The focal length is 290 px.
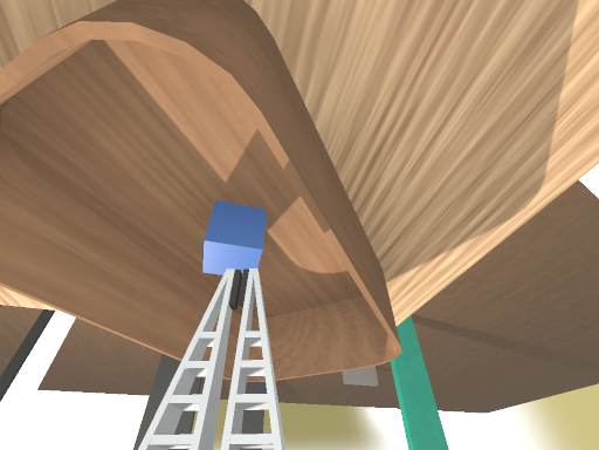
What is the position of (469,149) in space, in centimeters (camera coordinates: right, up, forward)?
(8.1, 3.6, 13.7)

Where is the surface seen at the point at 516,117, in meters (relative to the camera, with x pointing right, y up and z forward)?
(0.094, 0.047, 0.125)

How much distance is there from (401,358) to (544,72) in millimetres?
1989

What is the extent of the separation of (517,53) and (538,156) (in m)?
0.057

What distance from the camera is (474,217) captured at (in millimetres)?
171

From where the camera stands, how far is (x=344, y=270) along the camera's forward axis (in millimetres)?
206

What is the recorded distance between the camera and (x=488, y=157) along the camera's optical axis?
0.459 feet

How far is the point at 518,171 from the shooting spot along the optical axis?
14.6 cm

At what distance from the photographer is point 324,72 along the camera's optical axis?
4.36 inches

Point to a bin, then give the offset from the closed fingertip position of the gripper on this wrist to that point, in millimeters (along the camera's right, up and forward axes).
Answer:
(156, 176), offset (-48, 43, 26)

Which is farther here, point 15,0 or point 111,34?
point 15,0

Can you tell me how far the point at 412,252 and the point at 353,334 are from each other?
0.077m

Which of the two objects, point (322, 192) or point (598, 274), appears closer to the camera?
point (322, 192)

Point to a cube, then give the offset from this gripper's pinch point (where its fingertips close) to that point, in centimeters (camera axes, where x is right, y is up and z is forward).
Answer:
(233, 238), offset (-1.0, 1.2, 2.4)

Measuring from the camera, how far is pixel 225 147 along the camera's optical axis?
5.17 inches

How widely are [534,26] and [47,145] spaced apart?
201 mm

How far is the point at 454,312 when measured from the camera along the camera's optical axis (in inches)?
80.11

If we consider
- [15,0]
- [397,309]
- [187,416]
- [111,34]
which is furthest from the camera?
[187,416]

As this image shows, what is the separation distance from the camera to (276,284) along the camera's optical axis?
21.9cm
